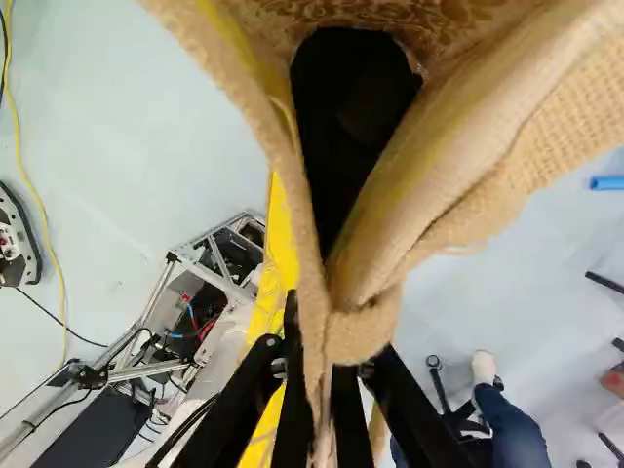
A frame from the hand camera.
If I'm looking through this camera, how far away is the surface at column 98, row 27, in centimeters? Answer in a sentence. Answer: Seen from the camera, the surface at column 98, row 27 lies at a depth of 84.3 centimeters.
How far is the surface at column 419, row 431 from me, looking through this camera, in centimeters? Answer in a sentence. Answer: The surface at column 419, row 431 sits 8.4 centimeters from the camera.
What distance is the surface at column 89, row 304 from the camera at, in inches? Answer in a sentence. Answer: The camera sees the surface at column 89, row 304 at a depth of 51.2 inches.
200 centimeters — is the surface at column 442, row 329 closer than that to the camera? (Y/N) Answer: Y
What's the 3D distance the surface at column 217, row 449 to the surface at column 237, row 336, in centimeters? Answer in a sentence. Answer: Between the surface at column 217, row 449 and the surface at column 237, row 336, the distance is 52.9 centimeters.
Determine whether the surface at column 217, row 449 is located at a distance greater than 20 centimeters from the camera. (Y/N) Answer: N
